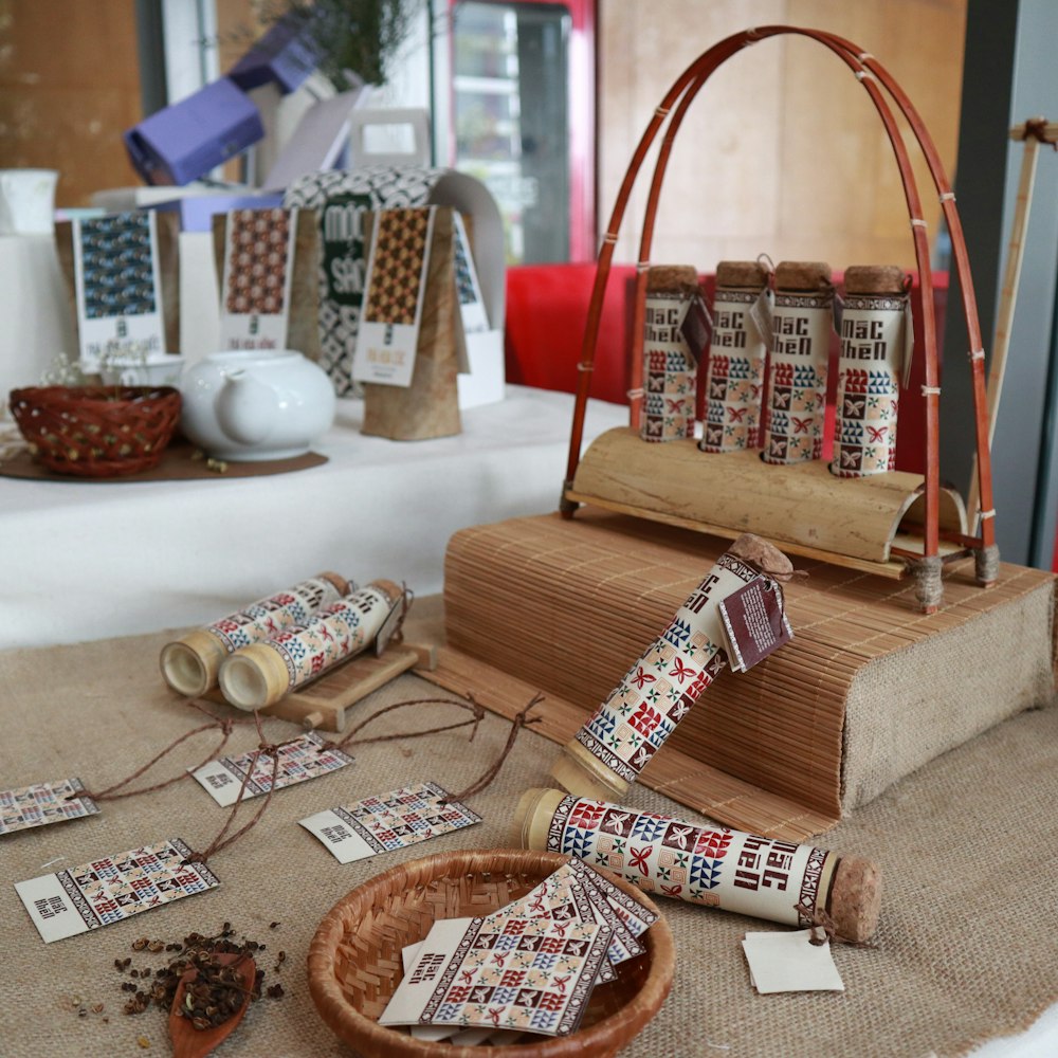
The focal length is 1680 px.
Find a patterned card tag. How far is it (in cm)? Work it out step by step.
Pixel: (502, 974)
Endpoints: (394, 993), (603, 962)
Size in the image = sqrt((603 - 394)**2 + (993 - 962)**2) = 211 px
True size ~ 9.9 cm
Depth = focal length * true size / size in the image = 1680 * 9.9 / 211 = 78.8 cm
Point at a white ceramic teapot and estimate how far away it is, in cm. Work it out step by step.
Pixel: (256, 404)
Endpoints: (183, 406), (333, 402)
Size in the image = sqrt((333 - 183)**2 + (406 - 402)**2) = 150 px
True size ~ 12.2 cm
Depth = focal length * true size / size in the image = 1680 * 12.2 / 150 = 136.6 cm
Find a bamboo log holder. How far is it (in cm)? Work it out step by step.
Pixel: (836, 504)
Endpoints: (726, 38), (827, 559)
Size in the image = sqrt((827 - 726)**2 + (559 - 38)**2) = 531 px
True size ~ 34.0 cm
Depth = focal length * true size / size in the image = 1680 * 34.0 / 531 = 107.6 cm
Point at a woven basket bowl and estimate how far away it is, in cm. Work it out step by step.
Pixel: (97, 426)
Endpoints: (15, 420), (176, 426)
Size in the image = sqrt((176 - 15)**2 + (426 - 420)**2) = 161 px
True size ~ 12.5 cm
Depth = focal length * true size / size in the image = 1680 * 12.5 / 161 = 130.4 cm
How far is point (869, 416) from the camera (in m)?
1.049
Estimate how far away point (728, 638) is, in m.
0.946
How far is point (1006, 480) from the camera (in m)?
1.276
